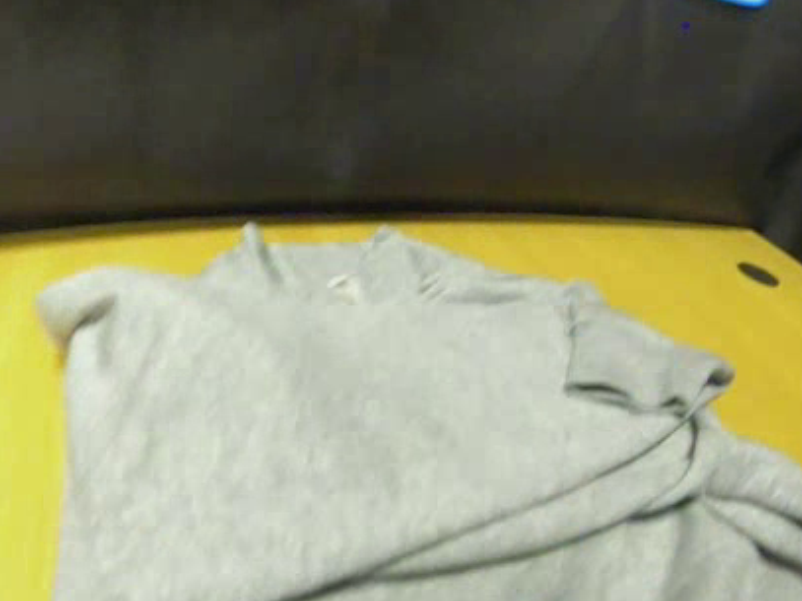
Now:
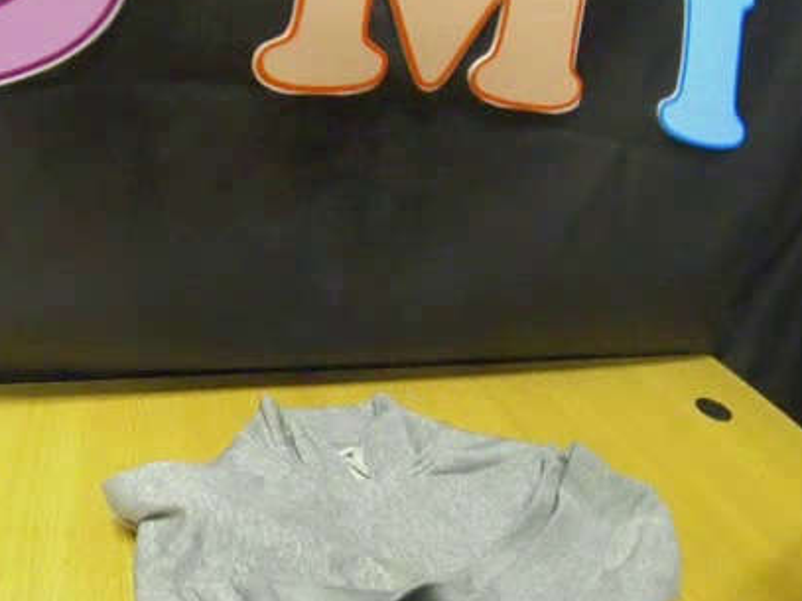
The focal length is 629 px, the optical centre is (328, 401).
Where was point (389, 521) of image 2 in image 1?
[385, 346]
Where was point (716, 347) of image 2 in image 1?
[754, 220]
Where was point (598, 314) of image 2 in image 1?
[622, 164]
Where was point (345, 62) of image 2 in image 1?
out of view
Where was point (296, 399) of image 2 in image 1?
[285, 234]
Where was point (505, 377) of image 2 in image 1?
[522, 227]
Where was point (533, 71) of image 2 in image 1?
out of view
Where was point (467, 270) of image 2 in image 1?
[472, 102]
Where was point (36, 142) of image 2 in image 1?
out of view
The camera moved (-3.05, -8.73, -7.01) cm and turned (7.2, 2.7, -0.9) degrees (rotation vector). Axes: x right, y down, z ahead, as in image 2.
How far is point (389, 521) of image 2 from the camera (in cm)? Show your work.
Match in image 1: (385, 346)
Lens distortion: too large to triangulate
Depth ≈ 46.2 cm
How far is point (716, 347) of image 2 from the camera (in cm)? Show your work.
Match in image 1: (754, 220)
Lens distortion: too large to triangulate
Depth ≈ 77.6 cm
